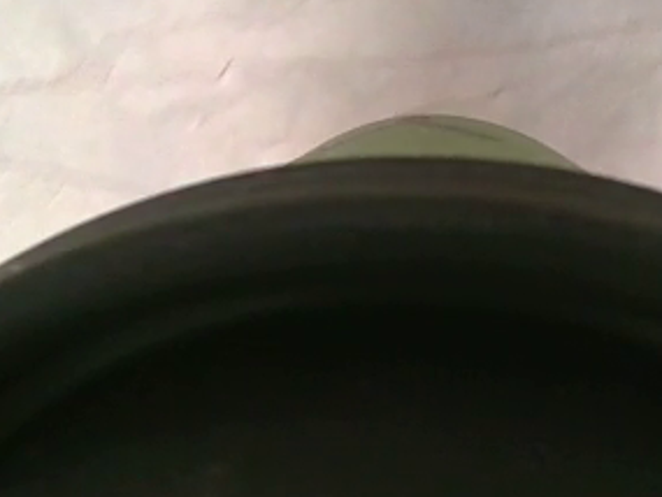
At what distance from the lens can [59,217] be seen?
0.204 meters

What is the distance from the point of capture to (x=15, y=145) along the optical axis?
0.658 feet

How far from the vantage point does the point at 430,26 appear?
0.590 feet

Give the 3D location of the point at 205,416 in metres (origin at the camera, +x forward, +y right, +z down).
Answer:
(0.048, -0.007, 0.009)

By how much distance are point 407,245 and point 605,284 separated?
0.035ft

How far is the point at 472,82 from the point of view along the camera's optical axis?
0.182 metres

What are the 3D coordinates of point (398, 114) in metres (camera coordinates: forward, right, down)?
(0.186, 0.014, -0.027)

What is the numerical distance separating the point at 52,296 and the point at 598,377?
31mm

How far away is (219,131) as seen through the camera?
0.193m

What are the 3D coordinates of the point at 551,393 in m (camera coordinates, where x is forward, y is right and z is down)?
(0.047, 0.011, 0.008)

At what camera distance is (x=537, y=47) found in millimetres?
178

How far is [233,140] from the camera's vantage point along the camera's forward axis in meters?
0.193

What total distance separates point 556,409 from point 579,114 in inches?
5.69

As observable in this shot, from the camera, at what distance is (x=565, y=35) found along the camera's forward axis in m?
0.176

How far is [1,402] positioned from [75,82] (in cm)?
14.7

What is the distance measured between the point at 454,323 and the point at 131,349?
19 mm

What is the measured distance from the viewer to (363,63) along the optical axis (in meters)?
0.184
